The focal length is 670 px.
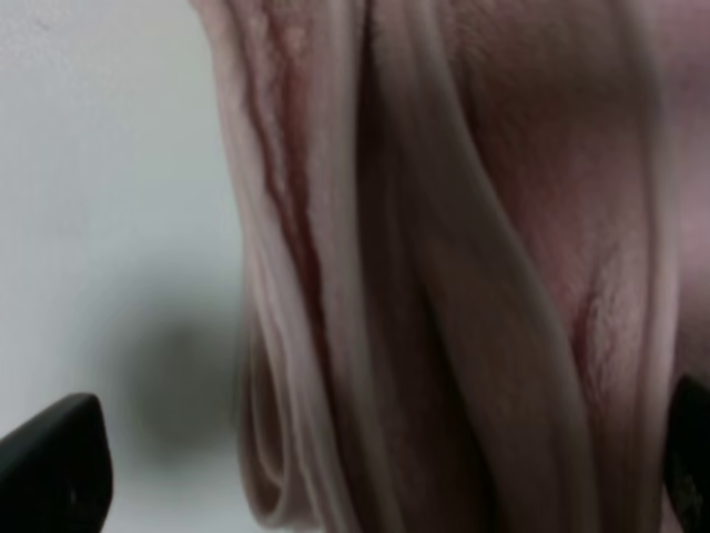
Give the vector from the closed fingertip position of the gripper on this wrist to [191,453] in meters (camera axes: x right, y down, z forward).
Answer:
(-0.046, 0.016, 0.047)

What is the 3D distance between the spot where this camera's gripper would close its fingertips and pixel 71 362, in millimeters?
77

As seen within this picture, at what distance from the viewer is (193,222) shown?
0.159 m

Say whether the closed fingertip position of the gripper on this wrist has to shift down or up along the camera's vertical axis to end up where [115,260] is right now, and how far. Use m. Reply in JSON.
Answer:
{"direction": "up", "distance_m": 0.033}

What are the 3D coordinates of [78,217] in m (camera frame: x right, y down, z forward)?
(-0.063, -0.012, 0.151)

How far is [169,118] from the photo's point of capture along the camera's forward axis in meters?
0.152

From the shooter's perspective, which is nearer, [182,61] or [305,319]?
[305,319]

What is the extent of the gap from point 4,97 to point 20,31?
14mm

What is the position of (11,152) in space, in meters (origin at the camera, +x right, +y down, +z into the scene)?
(-0.074, -0.025, 0.143)

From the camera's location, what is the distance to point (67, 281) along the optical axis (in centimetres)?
15.2

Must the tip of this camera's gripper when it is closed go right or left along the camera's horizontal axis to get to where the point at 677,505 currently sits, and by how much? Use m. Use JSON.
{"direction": "right", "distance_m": 0.051}

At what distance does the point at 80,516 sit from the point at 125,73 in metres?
0.090

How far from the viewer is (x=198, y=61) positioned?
0.149 m

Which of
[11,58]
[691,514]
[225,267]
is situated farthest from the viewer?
[225,267]

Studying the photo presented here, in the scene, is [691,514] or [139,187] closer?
[691,514]

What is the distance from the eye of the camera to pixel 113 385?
0.160 metres

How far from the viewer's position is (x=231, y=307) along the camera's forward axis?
6.52 inches

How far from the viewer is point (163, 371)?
0.164 meters

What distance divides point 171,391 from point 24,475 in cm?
6.8

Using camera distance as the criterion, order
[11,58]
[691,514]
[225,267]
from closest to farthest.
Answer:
[691,514] → [11,58] → [225,267]

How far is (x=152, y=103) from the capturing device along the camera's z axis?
0.492 ft

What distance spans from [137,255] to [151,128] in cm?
2.9

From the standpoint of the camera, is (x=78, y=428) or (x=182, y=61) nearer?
(x=78, y=428)

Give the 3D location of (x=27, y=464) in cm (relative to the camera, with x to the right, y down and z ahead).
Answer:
(-4.8, 2.8, 9.8)

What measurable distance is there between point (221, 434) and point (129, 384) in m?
0.027

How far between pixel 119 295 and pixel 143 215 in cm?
2.0

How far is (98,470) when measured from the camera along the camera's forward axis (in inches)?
4.67
